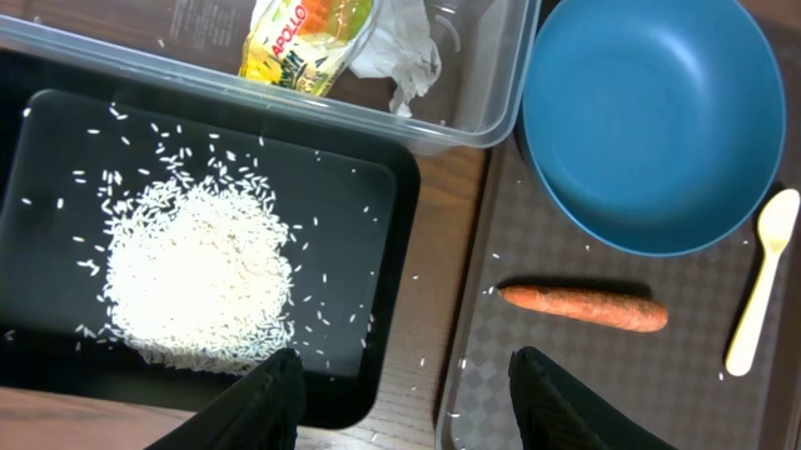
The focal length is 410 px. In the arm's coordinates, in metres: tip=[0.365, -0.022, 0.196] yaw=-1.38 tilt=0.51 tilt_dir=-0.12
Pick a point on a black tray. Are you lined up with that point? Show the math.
Black tray: pixel (357, 249)
Going straight down, the gripper lands at: (354, 279)
Offset right in the picture ≈ 0.001 m
Offset up in the picture ≈ 0.021 m
Picture right, in the arm's axes = (cos(yaw), sin(yaw)) = (cos(-1.38), sin(-1.38)) = (0.190, -0.982)
Picture up, in the arm's axes = (-sin(yaw), cos(yaw)) = (0.982, 0.190)
Move = offset right · picture right + offset up · picture up = 0.001 · (0.190, -0.982) + 0.021 · (0.982, 0.190) = (0.021, 0.003) m
Target = tip + move = (0.365, -0.022) + (0.021, 0.003) = (0.386, -0.019) m
Distance to move = √(0.021² + 0.003²) = 0.021 m
Lined up (within 0.02 m)? 0.021 ≥ 0.02, so no
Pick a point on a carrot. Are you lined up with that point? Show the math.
Carrot: pixel (632, 313)
Going straight down, the gripper lands at: (354, 279)
Offset right in the picture ≈ 0.200 m
Offset up in the picture ≈ -0.023 m
Picture right, in the arm's axes = (cos(yaw), sin(yaw)) = (cos(-1.38), sin(-1.38)) = (0.190, -0.982)
Picture up, in the arm's axes = (-sin(yaw), cos(yaw)) = (0.982, 0.190)
Move = offset right · picture right + offset up · picture up = 0.200 · (0.190, -0.982) + (-0.023) · (0.982, 0.190) = (0.015, -0.201) m
Target = tip + move = (0.365, -0.022) + (0.015, -0.201) = (0.380, -0.223) m
Distance to move = √(0.015² + (-0.201)²) = 0.202 m
Lined up (within 0.02 m)? 0.202 ≥ 0.02, so no
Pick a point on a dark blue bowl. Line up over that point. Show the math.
Dark blue bowl: pixel (655, 111)
Going straight down, the gripper lands at: (354, 279)
Offset right in the picture ≈ 0.239 m
Offset up in the picture ≈ 0.134 m
Picture right, in the arm's axes = (cos(yaw), sin(yaw)) = (cos(-1.38), sin(-1.38)) = (0.190, -0.982)
Picture up, in the arm's axes = (-sin(yaw), cos(yaw)) = (0.982, 0.190)
Move = offset right · picture right + offset up · picture up = 0.239 · (0.190, -0.982) + 0.134 · (0.982, 0.190) = (0.177, -0.209) m
Target = tip + move = (0.365, -0.022) + (0.177, -0.209) = (0.542, -0.231) m
Distance to move = √(0.177² + (-0.209)²) = 0.274 m
Lined up already (within 0.02 m)? 0.274 ≥ 0.02, so no
